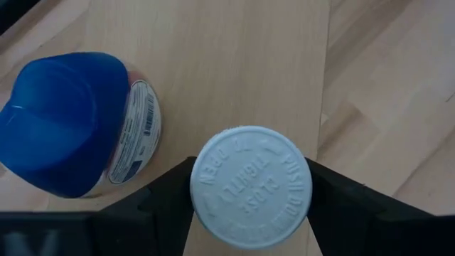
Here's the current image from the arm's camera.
If columns are counted from the image's right edge, is the blue-capped bottle located at (x=61, y=124)'s column number minus the white-capped bottle located at (x=250, y=186)'s positive or negative? Positive
Which way would you flick the blue-capped bottle located at (x=61, y=124), left or right from the camera's view, to widen its gap to the white-capped bottle located at (x=250, y=186)? Left
